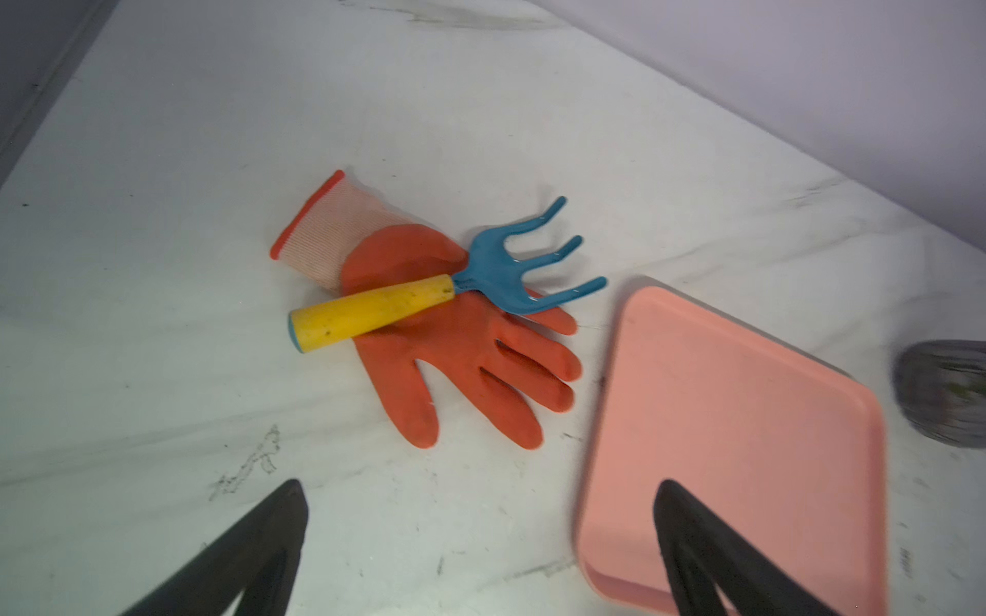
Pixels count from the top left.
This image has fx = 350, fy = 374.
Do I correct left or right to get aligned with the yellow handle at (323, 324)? left
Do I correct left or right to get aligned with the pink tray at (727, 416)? right
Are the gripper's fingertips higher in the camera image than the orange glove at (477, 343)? no
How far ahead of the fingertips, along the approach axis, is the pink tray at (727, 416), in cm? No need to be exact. 16 cm
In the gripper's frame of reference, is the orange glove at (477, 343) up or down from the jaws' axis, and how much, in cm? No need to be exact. 4 cm down
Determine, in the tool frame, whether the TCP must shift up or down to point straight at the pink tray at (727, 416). down
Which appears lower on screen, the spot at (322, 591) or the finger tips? the spot at (322, 591)
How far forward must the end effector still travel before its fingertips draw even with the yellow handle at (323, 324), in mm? 111 mm
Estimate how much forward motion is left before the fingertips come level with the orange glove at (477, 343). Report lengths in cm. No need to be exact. 14 cm
